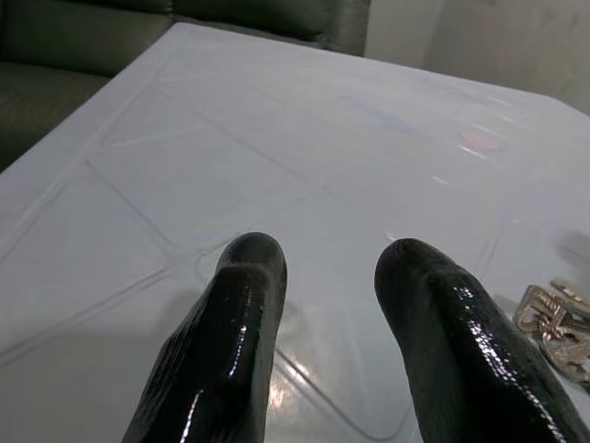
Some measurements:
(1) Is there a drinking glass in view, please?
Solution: No, there is no drinking glass in view.
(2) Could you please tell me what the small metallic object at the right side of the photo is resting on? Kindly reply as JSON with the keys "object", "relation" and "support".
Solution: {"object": "small metallic object", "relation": "on", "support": "glossy white surface"}
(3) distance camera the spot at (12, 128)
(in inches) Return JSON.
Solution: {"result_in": 36.3}
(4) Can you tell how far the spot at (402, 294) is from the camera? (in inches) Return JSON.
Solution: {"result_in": 3.6}
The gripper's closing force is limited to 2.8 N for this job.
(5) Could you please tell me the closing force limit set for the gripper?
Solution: The gripper's closing force limit is 2.8 N.
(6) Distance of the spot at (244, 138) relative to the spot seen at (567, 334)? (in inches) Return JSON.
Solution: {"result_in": 9.6}
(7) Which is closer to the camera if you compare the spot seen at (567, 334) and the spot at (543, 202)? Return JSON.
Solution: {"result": "spot seen at (567, 334)"}
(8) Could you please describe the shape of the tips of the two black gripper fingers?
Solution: Rounded and blunt
